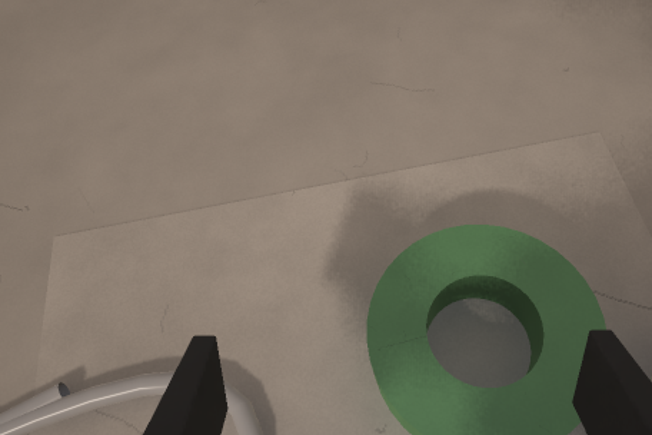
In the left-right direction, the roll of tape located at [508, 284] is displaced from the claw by 34 millimetres right.
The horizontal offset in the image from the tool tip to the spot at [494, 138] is 43 millimetres right.
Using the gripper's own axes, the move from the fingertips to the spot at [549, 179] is 59 millimetres right, 9 millimetres up and 85 millimetres forward.
